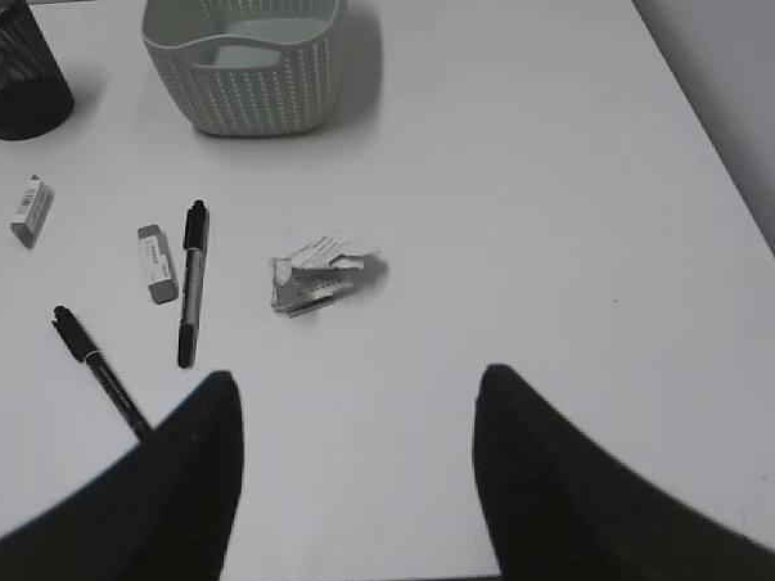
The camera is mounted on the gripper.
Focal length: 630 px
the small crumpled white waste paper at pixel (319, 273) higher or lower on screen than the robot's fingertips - higher
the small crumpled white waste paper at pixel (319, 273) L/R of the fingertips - left
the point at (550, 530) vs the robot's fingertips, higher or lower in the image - lower
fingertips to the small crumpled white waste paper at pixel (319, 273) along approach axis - 10.9in
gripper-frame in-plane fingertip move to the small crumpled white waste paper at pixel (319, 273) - 0.9in to the left / 3.5in down
